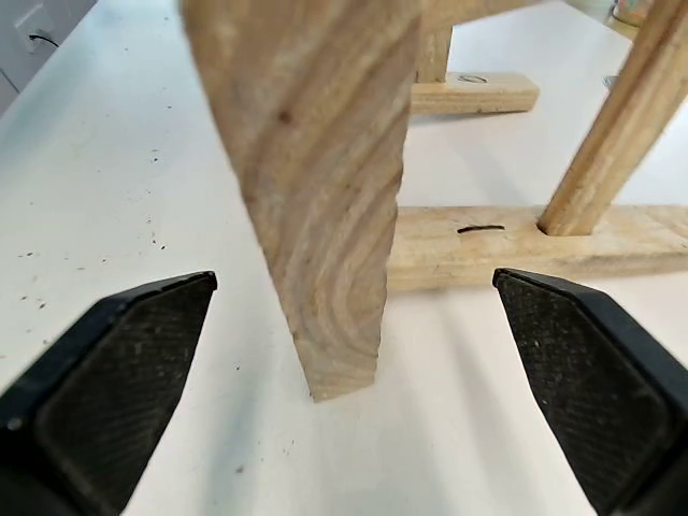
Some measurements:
Query: From the camera's point of view, is the point at (576, 297) more than 11 centimeters away? Return a boolean.
Result: False
Query: Find the depth of the point at (184, 360).
Result: Estimated at 8.2 centimeters.
Query: Compute the depth of the point at (233, 363) in camera coordinates.
Result: Somewhere near 13.2 centimeters.
Query: How far is the point at (367, 241) from me, looking through this camera?
Result: It's 6.5 centimeters away.
Query: What's the z-distance of the point at (486, 397) from the camera?
Result: Maybe 12.9 centimeters.
Query: distance camera the point at (386, 430)
Result: Around 11.9 centimeters.
